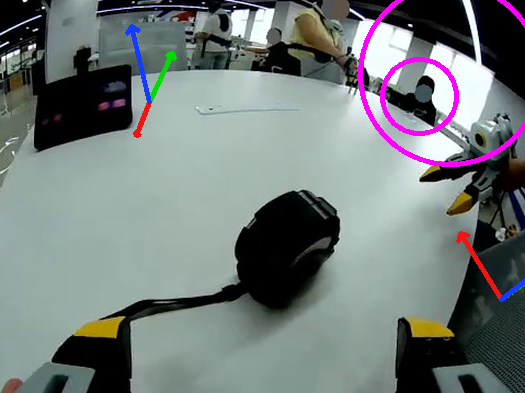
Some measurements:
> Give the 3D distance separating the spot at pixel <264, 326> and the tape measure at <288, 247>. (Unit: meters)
approximately 0.078 metres
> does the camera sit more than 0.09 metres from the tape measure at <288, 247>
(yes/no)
yes
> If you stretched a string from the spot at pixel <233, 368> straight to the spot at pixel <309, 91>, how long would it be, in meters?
approximately 1.063 metres
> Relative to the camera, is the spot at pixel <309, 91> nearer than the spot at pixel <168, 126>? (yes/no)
no
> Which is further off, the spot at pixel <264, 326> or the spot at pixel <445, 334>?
the spot at pixel <264, 326>
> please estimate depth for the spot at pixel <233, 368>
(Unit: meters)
approximately 0.138 metres
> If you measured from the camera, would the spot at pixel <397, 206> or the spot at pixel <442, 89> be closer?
the spot at pixel <397, 206>
